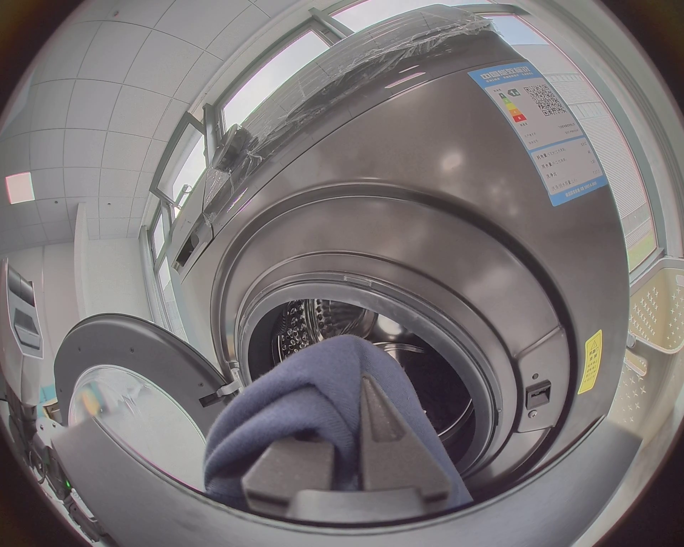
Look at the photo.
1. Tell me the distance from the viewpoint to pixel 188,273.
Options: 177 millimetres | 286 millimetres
286 millimetres
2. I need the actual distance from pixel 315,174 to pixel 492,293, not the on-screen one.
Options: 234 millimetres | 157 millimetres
157 millimetres
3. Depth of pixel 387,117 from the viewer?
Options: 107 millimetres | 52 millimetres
107 millimetres
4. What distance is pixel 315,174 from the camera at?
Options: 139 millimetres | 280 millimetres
139 millimetres
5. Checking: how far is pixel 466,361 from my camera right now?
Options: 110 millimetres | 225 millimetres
110 millimetres
